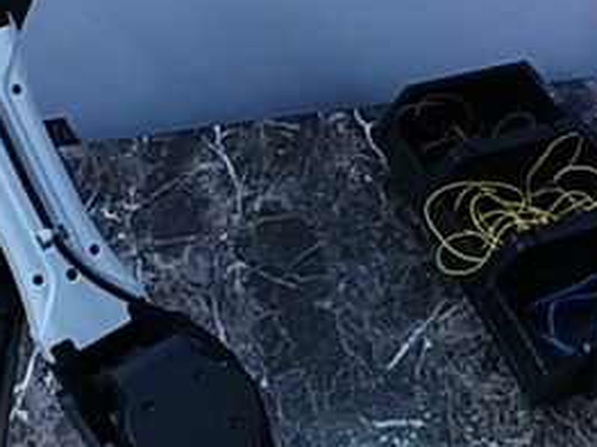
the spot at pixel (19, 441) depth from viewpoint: 60.0 cm
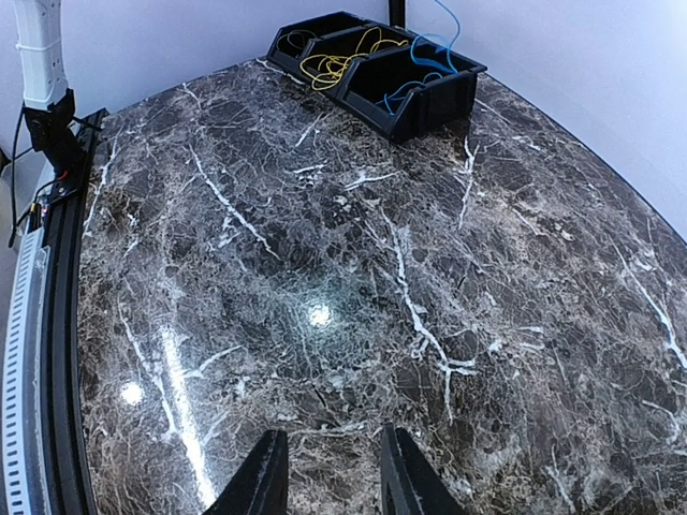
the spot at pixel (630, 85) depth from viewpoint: 34.3 cm
